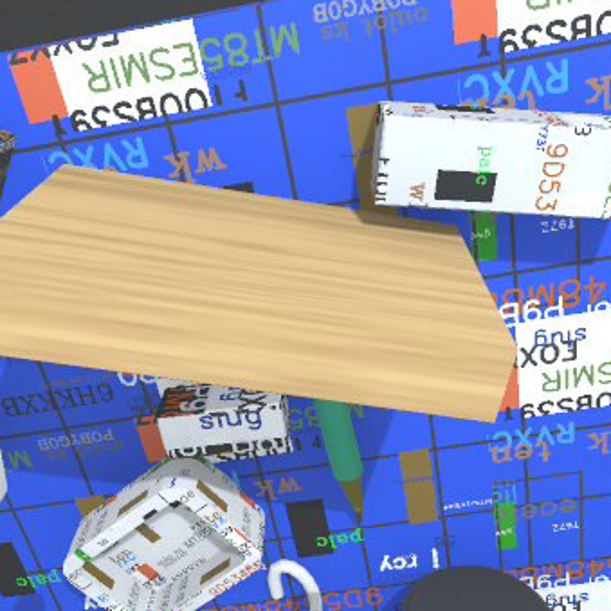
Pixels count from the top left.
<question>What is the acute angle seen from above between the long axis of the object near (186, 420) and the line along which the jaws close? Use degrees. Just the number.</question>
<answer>9</answer>
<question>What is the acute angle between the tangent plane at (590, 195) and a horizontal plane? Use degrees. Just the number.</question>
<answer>0</answer>
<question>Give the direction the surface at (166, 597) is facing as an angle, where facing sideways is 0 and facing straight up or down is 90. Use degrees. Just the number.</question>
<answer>2</answer>
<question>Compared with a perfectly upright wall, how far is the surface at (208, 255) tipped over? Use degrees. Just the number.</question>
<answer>0</answer>
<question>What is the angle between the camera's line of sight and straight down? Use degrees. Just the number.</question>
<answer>25</answer>
